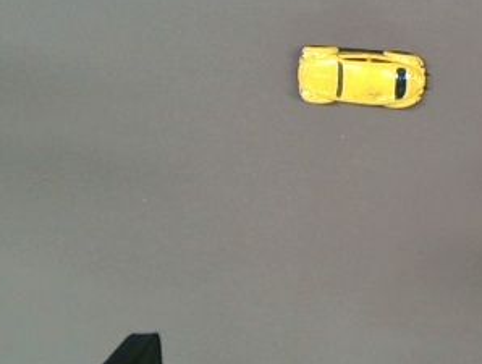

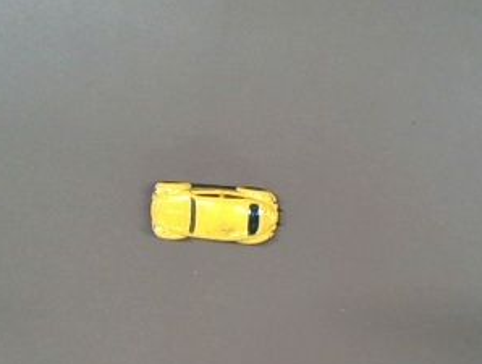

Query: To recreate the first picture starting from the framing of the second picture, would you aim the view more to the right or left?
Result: left
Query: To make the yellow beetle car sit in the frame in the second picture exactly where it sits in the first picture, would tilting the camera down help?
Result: yes
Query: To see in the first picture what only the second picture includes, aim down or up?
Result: up
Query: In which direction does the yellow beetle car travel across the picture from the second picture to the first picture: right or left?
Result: right
